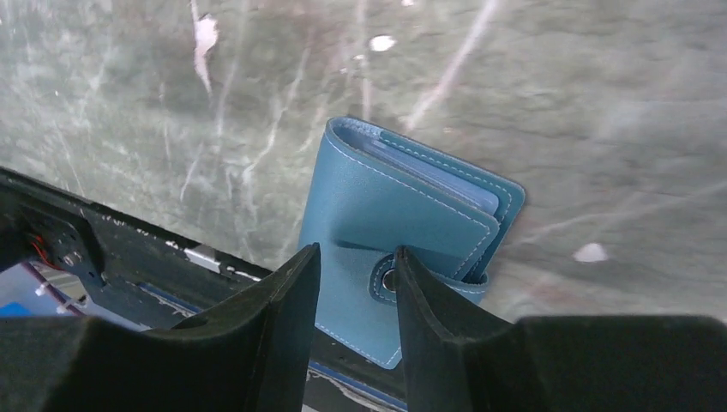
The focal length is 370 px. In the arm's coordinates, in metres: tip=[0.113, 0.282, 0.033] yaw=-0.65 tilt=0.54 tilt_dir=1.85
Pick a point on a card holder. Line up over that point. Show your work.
Card holder: at (397, 195)
Where the gripper would land: (360, 245)
Offset right in the picture ~ 0.013 m
Offset up in the picture ~ 0.025 m
Picture right, in the arm's axes = (cos(yaw), sin(yaw)) = (cos(-0.65), sin(-0.65)) = (0.796, -0.605)
Picture up, in the arm's axes = (-sin(yaw), cos(yaw)) = (0.605, 0.796)
Move = offset right * picture right + offset up * picture up = 0.013 * (0.796, -0.605) + 0.025 * (0.605, 0.796) = (0.025, 0.012) m
Target = tip + move = (0.113, 0.282) + (0.025, 0.012) = (0.138, 0.294) m
Distance to move = sqrt(0.025**2 + 0.012**2) = 0.028 m
Lined up already (within 0.02 m)? 0.028 >= 0.02, so no
